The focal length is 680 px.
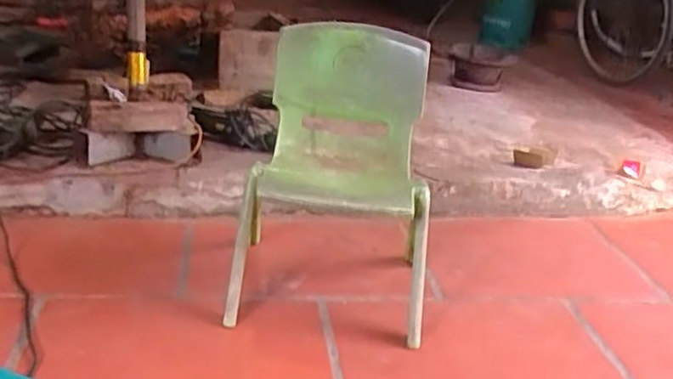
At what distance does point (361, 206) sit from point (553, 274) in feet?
2.06

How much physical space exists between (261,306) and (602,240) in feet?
3.15

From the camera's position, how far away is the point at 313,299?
1.32 m

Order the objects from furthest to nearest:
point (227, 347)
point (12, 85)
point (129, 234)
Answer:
1. point (12, 85)
2. point (129, 234)
3. point (227, 347)

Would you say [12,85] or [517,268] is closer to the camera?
[517,268]

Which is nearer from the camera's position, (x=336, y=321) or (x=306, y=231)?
(x=336, y=321)

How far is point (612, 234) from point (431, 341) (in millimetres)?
774

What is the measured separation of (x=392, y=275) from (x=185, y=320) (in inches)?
17.66

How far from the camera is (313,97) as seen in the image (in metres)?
1.32

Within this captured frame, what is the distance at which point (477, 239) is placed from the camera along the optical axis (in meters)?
1.66

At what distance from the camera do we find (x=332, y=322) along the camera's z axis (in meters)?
1.25

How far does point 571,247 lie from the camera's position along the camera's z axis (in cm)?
160.7

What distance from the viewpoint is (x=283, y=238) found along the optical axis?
4.999 ft

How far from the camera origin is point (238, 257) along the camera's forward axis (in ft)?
3.99

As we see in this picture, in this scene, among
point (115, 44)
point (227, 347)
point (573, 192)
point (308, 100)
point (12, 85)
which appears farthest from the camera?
point (115, 44)

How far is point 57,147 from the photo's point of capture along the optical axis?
161.9 cm

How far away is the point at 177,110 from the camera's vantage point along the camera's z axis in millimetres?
1607

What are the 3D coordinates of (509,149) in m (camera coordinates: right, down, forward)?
(0.542, -0.127, 2.132)

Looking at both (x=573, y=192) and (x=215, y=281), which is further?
(x=573, y=192)

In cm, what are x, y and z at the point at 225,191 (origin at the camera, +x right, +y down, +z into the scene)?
(-26.7, 0.5, 163.5)

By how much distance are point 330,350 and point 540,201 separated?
85.1cm

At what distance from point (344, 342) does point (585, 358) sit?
0.44 meters

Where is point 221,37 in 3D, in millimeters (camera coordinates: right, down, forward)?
(-375, -494, 2214)
